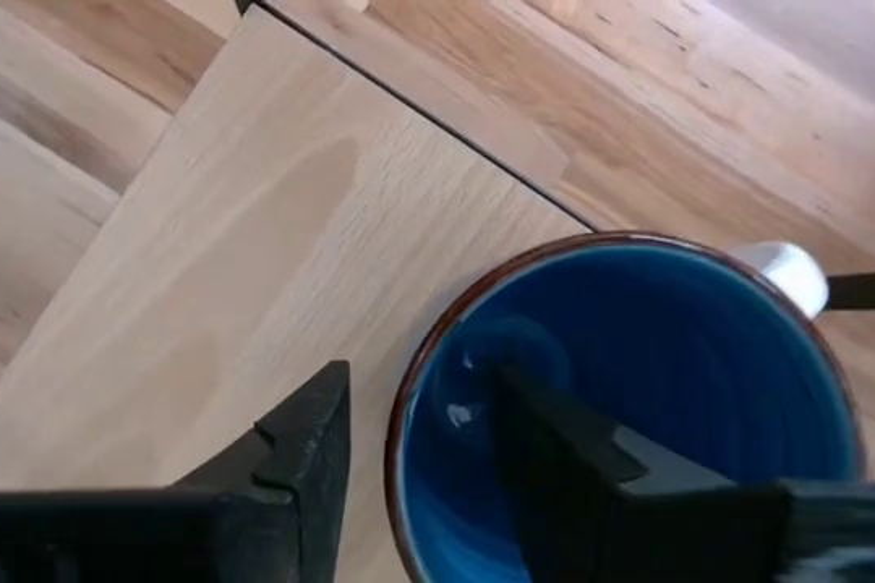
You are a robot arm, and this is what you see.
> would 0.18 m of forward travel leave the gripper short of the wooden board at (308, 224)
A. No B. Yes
A.
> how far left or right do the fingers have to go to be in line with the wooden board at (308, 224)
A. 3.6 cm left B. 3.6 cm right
A.
